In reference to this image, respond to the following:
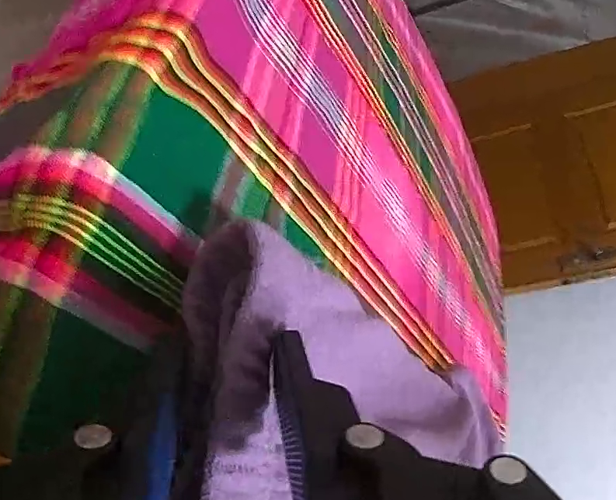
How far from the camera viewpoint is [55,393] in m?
0.093

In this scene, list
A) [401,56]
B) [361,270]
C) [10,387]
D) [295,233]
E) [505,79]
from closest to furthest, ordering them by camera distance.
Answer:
[10,387], [295,233], [361,270], [401,56], [505,79]

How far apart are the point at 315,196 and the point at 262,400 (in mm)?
115

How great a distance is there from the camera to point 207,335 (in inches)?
4.90

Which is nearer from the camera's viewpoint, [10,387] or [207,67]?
[10,387]

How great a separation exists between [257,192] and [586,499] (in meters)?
1.489

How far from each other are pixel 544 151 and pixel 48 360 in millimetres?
1711

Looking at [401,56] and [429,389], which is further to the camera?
[401,56]

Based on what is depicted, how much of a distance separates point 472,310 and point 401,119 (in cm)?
25.0

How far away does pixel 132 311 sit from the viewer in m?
0.117

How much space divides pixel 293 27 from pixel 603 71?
1.867m

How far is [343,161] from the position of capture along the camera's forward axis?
25.2 centimetres

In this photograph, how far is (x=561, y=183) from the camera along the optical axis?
55.09 inches

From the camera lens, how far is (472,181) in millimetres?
679

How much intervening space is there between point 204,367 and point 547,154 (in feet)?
5.462

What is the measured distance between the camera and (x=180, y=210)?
13.8cm

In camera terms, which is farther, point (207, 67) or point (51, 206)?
point (207, 67)

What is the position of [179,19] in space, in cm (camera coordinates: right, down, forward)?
(-4.2, -7.9, 14.6)

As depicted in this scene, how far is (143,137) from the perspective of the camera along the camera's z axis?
0.127 metres

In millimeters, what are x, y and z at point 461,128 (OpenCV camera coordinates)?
(233, -176, 672)

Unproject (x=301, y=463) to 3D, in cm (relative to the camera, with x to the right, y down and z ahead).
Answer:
(0.0, 3.8, 7.8)

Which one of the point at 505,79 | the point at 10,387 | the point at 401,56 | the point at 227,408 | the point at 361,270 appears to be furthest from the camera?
the point at 505,79

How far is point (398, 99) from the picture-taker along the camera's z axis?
382mm
